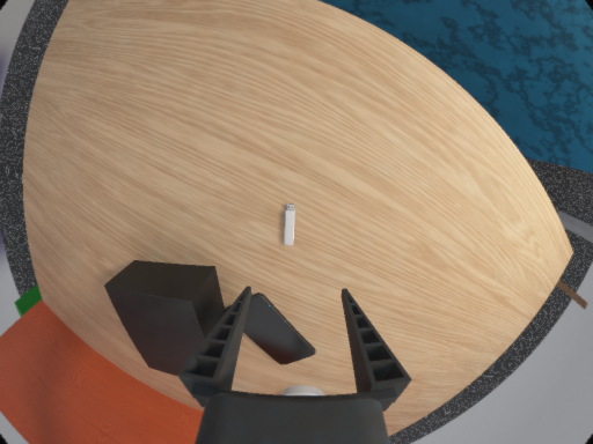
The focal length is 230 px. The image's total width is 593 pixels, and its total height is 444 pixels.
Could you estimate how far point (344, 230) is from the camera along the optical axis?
26.1 centimetres

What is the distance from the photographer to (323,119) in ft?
0.72

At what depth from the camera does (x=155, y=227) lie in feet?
0.88

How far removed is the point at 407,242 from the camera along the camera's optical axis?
0.26 m

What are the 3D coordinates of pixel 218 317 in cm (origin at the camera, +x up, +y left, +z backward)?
(-13.1, 10.7, -27.8)

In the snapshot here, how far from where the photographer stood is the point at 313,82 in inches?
8.19

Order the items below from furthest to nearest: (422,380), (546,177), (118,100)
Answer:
(546,177)
(422,380)
(118,100)

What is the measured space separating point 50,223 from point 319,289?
1.875 feet

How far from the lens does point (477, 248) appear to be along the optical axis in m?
0.26

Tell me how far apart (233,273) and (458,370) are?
570 millimetres

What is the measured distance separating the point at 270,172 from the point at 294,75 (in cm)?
11.1

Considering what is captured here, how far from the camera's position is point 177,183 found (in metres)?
0.25

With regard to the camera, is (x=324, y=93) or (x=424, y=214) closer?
(x=324, y=93)

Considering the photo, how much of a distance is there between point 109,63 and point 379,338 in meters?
0.44

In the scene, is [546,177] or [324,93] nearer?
[324,93]

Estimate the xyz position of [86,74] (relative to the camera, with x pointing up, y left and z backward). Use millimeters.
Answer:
(236, 335, -191)

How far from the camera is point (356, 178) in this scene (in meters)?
0.24
